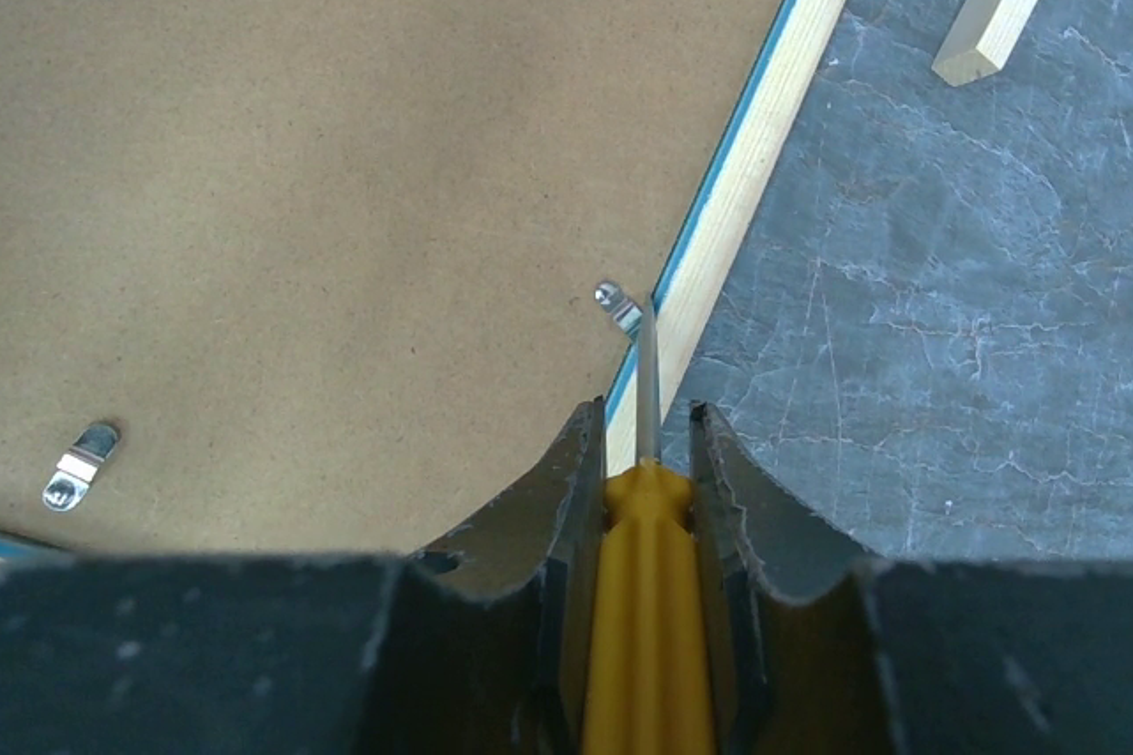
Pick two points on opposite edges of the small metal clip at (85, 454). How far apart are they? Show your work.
True span: about 2.3 cm
Endpoints: (51, 509), (106, 423)
Apparent span = sqrt((106 - 51)^2 + (509 - 423)^2) = 102 px
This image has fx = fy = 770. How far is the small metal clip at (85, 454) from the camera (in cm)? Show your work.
Depth = focal length * true span / apparent span = 770 * 2.3 / 102 = 17.4 cm
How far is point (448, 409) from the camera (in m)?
0.210
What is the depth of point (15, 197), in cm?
17.6
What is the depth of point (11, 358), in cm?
17.8
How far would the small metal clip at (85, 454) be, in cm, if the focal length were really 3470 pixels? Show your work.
Depth = focal length * true span / apparent span = 3470 * 2.3 / 102 = 78.2 cm
